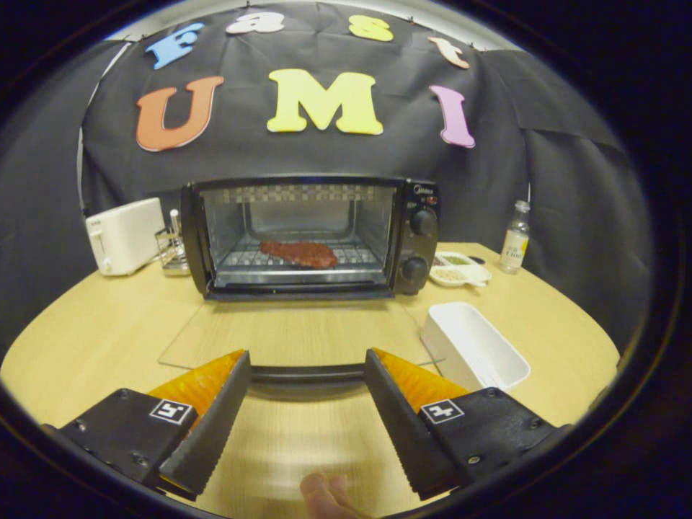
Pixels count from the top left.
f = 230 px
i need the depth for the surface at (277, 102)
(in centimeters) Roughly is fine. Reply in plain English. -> The distance from the camera to the surface at (277, 102) is 52cm.
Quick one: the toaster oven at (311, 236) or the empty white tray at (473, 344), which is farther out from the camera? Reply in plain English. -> Of the pair the empty white tray at (473, 344) and the toaster oven at (311, 236), the one farther out is the toaster oven.
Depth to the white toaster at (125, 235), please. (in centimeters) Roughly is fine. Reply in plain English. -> The white toaster at (125, 235) has a depth from the camera of 32cm.
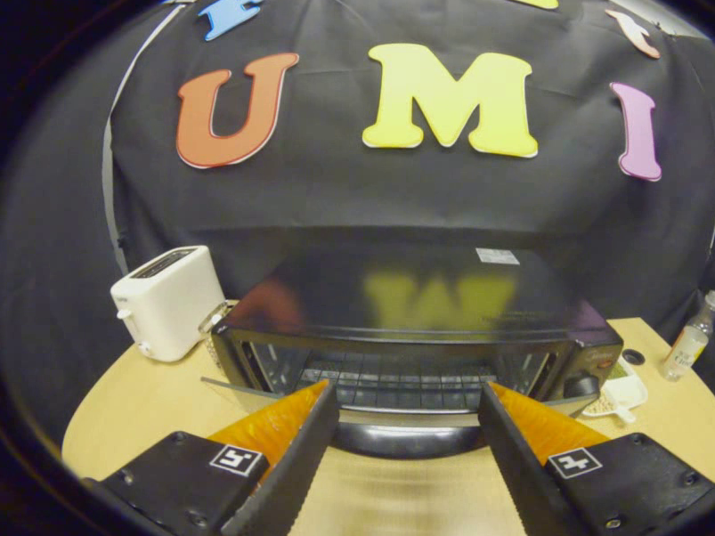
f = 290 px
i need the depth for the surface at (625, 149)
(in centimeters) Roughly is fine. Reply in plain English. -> The distance from the camera to the surface at (625, 149) is 37cm.
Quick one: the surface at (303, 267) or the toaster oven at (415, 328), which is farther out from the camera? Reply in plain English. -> Of the pair the toaster oven at (415, 328) and the surface at (303, 267), the one farther out is the surface at (303, 267).
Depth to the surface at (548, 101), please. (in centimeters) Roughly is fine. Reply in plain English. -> The surface at (548, 101) has a depth from the camera of 40cm.
